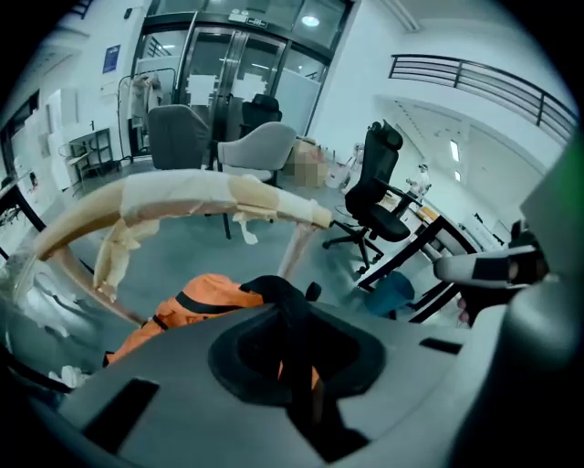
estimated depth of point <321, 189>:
243.0 cm
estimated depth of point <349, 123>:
233.3 cm
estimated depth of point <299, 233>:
20.7 cm
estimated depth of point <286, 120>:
227.3 cm
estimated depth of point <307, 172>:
217.8 cm
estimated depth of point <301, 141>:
216.1 cm
